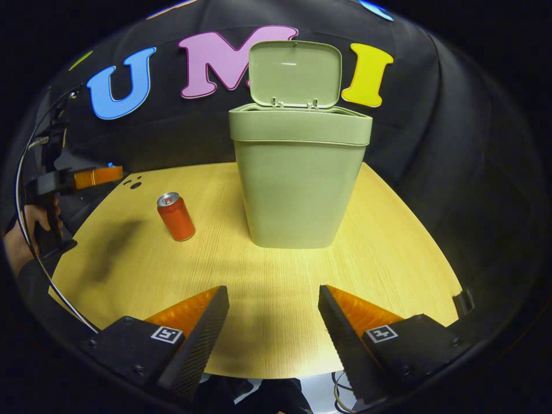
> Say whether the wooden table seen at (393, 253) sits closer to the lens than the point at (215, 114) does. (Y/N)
Y.
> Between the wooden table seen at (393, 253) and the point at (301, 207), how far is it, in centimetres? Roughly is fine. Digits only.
26
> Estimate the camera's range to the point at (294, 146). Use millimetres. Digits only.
223
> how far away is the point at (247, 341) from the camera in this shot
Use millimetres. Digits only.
211
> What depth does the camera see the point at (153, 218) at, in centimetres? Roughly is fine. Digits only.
44
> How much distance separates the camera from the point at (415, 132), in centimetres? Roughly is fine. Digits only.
55
